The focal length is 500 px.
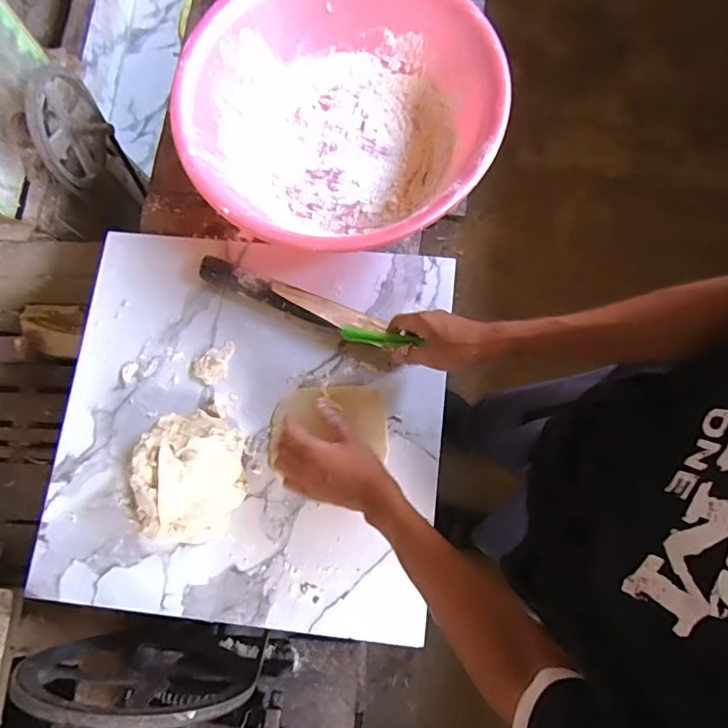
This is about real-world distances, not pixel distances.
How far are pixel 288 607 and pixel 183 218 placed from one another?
0.552 meters

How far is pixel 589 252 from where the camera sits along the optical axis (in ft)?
5.631

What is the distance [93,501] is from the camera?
645 mm

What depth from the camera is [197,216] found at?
741mm

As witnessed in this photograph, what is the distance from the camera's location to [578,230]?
174.1 cm

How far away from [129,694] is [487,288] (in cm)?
142.8

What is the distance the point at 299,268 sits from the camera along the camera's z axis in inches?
28.11

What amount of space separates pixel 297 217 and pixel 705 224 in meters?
1.580

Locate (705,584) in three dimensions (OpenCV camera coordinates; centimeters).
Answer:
(19.5, 12.6, 27.4)

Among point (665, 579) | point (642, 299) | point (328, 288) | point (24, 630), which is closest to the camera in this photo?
point (665, 579)

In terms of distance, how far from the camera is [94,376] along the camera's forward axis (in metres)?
0.691

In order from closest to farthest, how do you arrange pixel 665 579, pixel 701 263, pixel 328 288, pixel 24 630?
pixel 665 579
pixel 328 288
pixel 24 630
pixel 701 263

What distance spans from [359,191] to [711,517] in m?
0.593

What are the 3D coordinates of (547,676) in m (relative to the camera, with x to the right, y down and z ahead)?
(0.128, 0.218, 0.334)

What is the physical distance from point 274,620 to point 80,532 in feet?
0.889

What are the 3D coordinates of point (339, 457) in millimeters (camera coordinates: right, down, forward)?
(-27, 104, 550)

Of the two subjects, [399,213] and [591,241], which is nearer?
[399,213]

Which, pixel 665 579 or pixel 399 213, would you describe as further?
pixel 399 213

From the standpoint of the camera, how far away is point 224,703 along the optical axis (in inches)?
20.39

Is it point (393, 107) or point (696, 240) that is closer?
point (393, 107)

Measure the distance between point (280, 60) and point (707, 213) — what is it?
1.570 meters

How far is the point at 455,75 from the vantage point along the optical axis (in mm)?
711

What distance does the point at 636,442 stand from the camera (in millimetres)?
427
